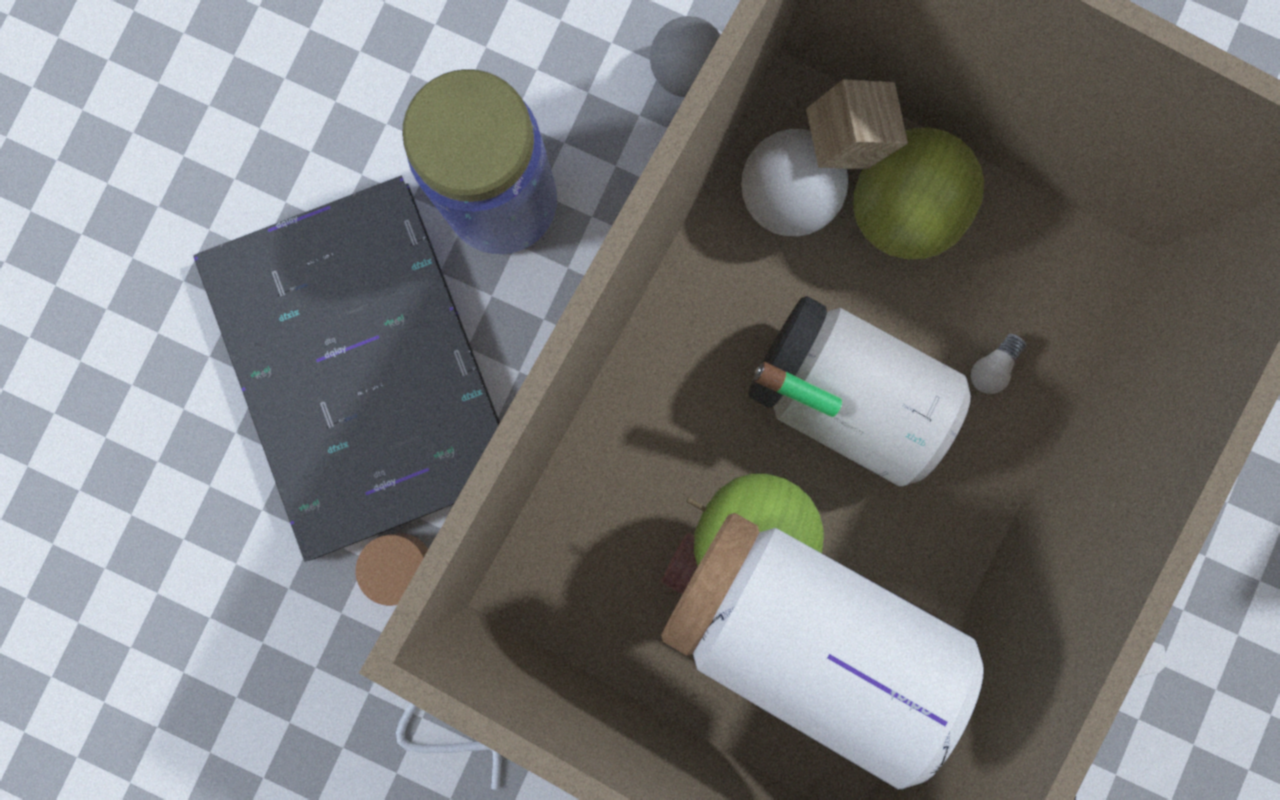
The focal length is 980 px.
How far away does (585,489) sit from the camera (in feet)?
1.79

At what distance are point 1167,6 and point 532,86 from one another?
0.37 m

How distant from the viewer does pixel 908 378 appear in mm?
485

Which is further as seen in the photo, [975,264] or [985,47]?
[975,264]

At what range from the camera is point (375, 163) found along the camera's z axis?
0.56 m

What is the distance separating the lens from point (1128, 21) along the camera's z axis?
1.289ft

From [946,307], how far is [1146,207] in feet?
0.37

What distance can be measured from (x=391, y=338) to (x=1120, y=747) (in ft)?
1.51

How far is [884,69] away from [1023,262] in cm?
13.5

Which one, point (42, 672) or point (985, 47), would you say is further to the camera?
point (42, 672)

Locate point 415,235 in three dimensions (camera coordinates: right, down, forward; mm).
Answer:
(-125, -91, 543)

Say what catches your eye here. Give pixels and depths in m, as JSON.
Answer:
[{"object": "block", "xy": [856, 124], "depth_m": 0.472}]

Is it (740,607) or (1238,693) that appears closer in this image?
(740,607)

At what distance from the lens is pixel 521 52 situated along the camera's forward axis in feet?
1.86

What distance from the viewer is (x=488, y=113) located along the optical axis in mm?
445

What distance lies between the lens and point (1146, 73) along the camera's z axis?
41.5 cm

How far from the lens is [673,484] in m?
0.55

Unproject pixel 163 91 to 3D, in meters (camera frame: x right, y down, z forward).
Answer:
(-0.275, -0.178, 0.566)
